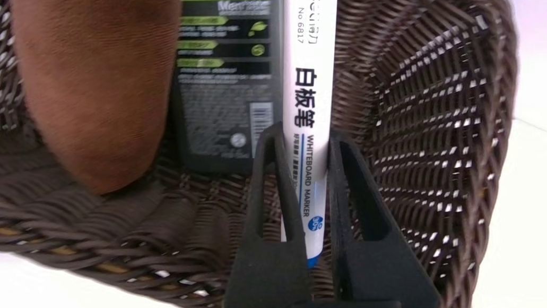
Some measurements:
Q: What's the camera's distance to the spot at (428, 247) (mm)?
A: 167 mm
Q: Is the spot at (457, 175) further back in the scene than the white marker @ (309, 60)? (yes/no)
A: Yes
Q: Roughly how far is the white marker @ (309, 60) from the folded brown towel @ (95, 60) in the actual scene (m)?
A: 0.084 m
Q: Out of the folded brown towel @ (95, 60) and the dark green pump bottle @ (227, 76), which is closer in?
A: The folded brown towel
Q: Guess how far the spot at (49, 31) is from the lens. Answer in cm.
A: 12.1 cm
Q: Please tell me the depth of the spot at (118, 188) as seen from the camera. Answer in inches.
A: 7.1 in
